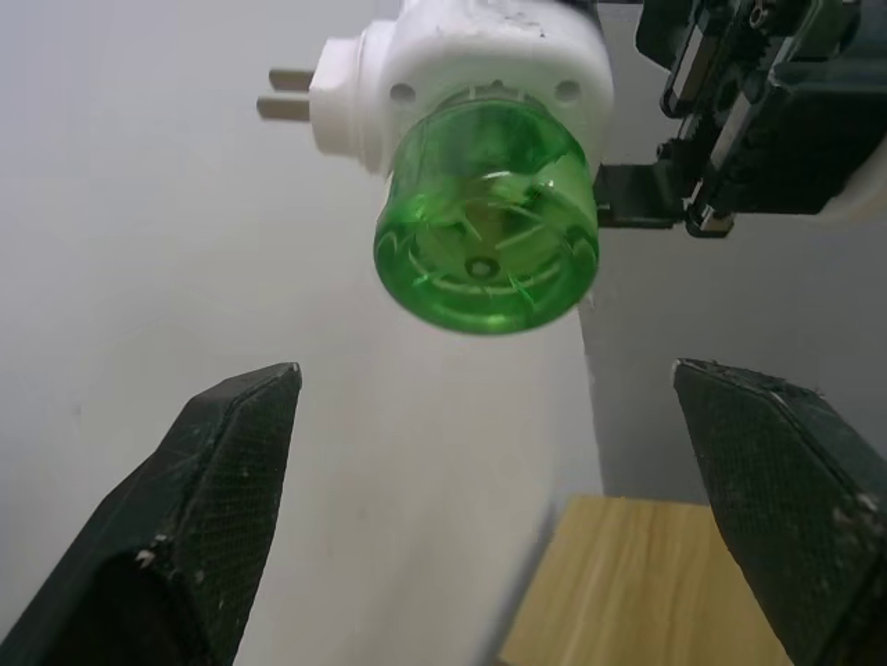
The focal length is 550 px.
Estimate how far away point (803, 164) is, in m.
0.124
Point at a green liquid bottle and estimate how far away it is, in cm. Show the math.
Location: (488, 229)
Endpoints: (486, 100), (486, 333)
Size in the image = 333 - 100 = 233 px
Actual size: about 4.5 cm
Distance = focal length * actual size / size in the image = 550 * 4.5 / 233 = 10.6 cm
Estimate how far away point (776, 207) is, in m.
0.137
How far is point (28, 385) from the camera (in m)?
0.170
